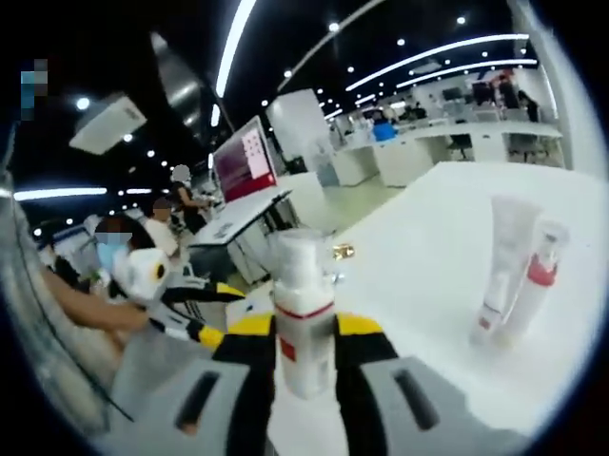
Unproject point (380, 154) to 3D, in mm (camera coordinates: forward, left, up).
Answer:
(2662, -1112, 1065)

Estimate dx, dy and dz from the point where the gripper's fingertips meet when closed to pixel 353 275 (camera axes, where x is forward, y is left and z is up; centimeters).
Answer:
(28.1, -9.3, -5.1)

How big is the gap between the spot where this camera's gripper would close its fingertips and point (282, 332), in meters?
0.038

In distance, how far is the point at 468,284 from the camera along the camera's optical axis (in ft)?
0.788

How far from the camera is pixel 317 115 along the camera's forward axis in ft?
14.029

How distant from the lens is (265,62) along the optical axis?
2554 mm

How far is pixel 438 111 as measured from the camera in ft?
13.109

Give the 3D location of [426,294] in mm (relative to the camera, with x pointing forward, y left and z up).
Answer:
(274, -204, -116)

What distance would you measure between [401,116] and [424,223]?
5.979 meters

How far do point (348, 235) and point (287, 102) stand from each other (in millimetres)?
4591

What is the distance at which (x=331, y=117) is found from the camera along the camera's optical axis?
4810mm

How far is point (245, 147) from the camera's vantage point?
0.591m

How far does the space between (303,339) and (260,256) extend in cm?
182.1

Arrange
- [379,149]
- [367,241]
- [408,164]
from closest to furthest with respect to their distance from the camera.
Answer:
[367,241] < [408,164] < [379,149]

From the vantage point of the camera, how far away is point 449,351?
0.553 ft

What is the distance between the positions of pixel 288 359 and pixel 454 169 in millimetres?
955

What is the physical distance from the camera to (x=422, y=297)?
0.903ft

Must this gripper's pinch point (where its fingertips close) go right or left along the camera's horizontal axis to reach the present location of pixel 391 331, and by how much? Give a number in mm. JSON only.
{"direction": "right", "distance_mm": 119}

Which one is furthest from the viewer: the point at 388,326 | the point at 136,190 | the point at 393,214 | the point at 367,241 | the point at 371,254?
the point at 136,190

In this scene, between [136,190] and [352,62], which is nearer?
[352,62]

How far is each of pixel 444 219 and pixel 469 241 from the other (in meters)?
0.122

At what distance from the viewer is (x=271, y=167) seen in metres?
0.552

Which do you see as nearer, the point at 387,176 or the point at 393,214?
the point at 393,214

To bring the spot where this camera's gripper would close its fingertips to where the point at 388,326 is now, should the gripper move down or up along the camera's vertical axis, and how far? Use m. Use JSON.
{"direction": "down", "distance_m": 0.100}

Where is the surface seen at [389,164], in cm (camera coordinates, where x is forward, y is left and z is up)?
(263.6, -124.2, 90.2)

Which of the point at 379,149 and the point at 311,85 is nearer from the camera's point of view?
the point at 379,149

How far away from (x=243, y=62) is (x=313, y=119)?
229.9 cm
